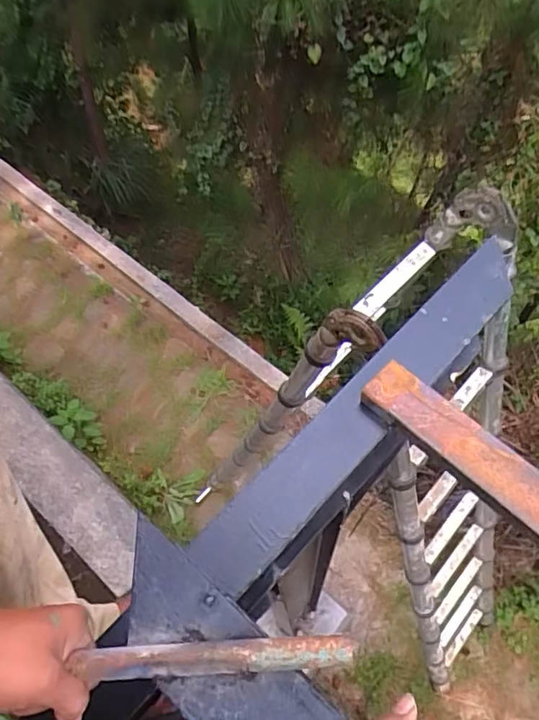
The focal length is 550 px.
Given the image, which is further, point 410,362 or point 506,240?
point 506,240

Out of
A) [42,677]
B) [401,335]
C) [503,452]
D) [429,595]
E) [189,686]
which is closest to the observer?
[42,677]

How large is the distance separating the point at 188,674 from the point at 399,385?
38.2cm

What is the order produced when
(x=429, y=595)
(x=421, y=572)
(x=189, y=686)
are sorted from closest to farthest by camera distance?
(x=189, y=686)
(x=421, y=572)
(x=429, y=595)

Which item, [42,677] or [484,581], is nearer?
[42,677]

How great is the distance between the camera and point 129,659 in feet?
1.268

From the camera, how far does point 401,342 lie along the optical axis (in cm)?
70.2

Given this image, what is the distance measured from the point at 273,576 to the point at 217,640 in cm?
31.7

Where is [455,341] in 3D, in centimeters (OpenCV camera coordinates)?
(23.7, -2.3, 70.1)

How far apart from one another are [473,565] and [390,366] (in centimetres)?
189.4

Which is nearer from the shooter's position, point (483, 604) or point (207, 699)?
point (207, 699)

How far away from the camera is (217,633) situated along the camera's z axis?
16.15 inches

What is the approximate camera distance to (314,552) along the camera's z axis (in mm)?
1187

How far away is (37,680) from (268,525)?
0.282 m

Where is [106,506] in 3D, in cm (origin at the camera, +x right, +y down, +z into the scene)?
(-77.0, 69.2, 259.1)

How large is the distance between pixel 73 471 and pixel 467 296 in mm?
2402

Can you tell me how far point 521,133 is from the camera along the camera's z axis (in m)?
2.475

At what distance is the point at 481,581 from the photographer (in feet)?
7.508

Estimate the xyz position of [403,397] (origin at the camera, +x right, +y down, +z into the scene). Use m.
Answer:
(0.155, 0.044, 0.634)

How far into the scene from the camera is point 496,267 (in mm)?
754

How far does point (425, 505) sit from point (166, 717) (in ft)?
3.413

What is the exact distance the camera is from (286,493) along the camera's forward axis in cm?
60.5

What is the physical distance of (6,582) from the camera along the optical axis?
526 millimetres
